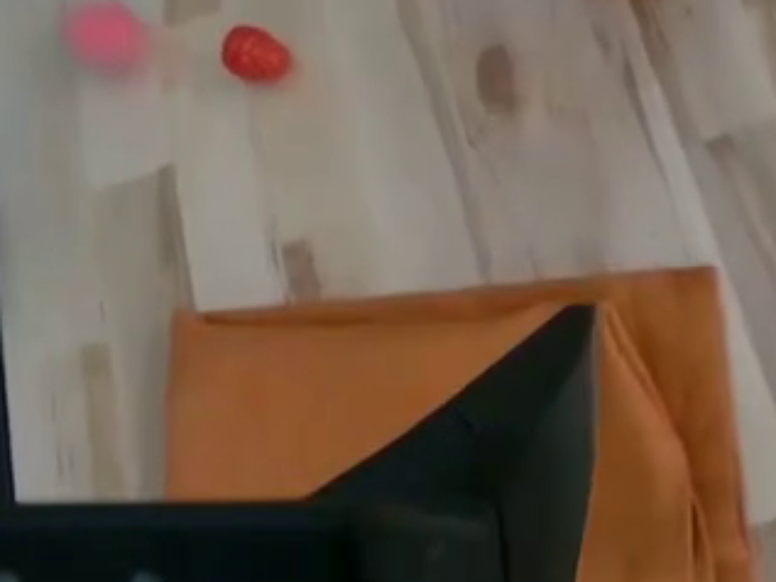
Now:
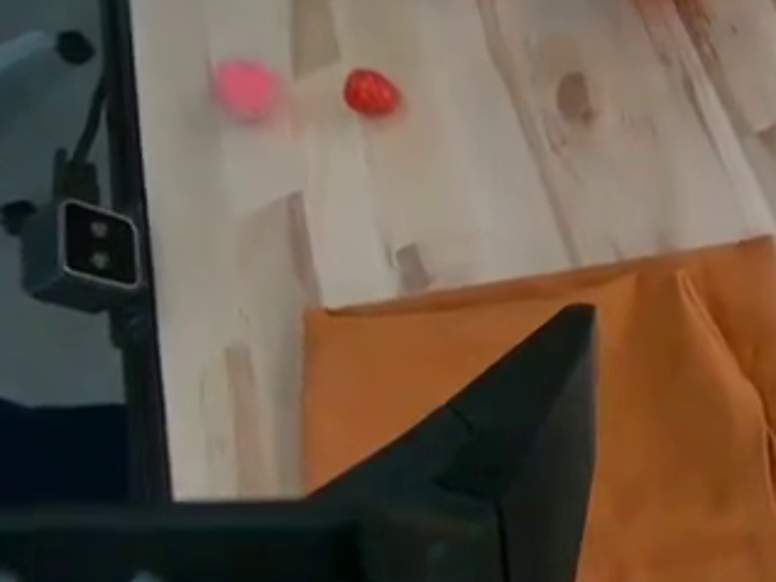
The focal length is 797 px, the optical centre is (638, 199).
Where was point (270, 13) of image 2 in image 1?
out of view
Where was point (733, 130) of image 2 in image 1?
[677, 136]
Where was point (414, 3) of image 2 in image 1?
out of view
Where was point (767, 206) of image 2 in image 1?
[710, 230]
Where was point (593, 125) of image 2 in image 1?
[516, 116]
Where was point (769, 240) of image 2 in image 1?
[710, 272]
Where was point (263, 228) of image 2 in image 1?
[126, 208]
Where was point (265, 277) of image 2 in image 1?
[128, 268]
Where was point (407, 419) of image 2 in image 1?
[287, 453]
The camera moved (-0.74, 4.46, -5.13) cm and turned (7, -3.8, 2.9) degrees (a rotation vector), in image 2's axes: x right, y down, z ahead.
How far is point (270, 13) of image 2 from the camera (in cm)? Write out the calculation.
Same point in image 1: out of view, so can't triangulate
Depth ≈ 47.5 cm
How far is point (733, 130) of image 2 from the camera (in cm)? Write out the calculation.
Same point in image 1: (677, 136)
Lens distortion: small
Without the rotation = (677, 136) rotated by (-7, 3.8, -2.9) degrees = (729, 230)
Parallax in y = 230 − 130 = 100 px
Pixels from centre = 230 − 199 = 31 px
Depth = (focal length × move down − pixels from centre × move ahead) ÷ parallax = (797 × 4.46 − 31 × (-5.13)) ÷ 100 = (3554.62 − (-159.03)) ÷ 100 = 3713.65 ÷ 100 = 37.1 cm
